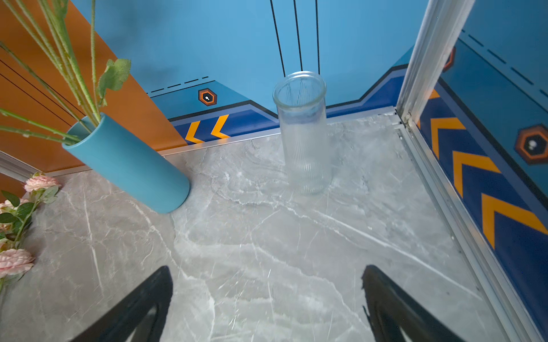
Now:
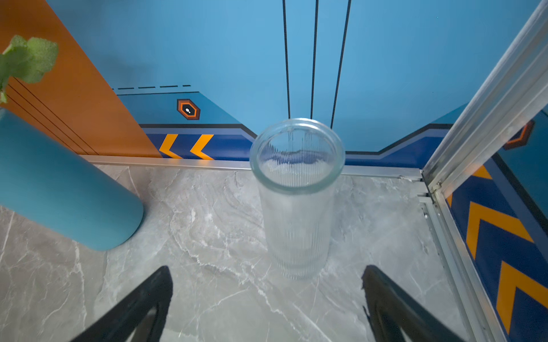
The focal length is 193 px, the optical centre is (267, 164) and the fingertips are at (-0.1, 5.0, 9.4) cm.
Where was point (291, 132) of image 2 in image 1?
[291, 84]
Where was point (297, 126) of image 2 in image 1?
[294, 78]
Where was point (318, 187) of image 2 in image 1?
[315, 101]
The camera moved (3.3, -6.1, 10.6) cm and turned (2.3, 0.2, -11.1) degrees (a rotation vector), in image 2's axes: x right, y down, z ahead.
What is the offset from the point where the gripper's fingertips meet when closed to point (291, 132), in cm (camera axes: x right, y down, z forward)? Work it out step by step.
Same point in image 1: (291, 84)
Lens distortion: small, but non-square pixels can throw off triangulation
Depth by eye ≈ 15.5 cm
Right of the camera = (x - centre x) · depth / focal length = (291 - 267) · 15.5 / 193 = 1.9 cm
Down from the camera = (y - centre y) · depth / focal length = (132 - 164) · 15.5 / 193 = -2.6 cm
Offset = (right, down, depth) - fingertips = (1.9, -2.6, 15.5) - (-0.1, 5.0, 9.4) = (2.0, -7.6, 6.1) cm
Between the fingers? no
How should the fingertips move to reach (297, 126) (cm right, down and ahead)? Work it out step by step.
Same point in image 1: (294, 78)
Lens distortion: small, but non-square pixels can throw off triangulation
Depth by eye ≈ 15.5 cm
Right of the camera ≈ 2.4 cm
Down from the camera ≈ -2.9 cm
Offset = (right, down, depth) - fingertips = (2.4, -2.9, 15.5) - (-0.1, 5.0, 9.4) = (2.5, -7.9, 6.1) cm
Between the fingers? no
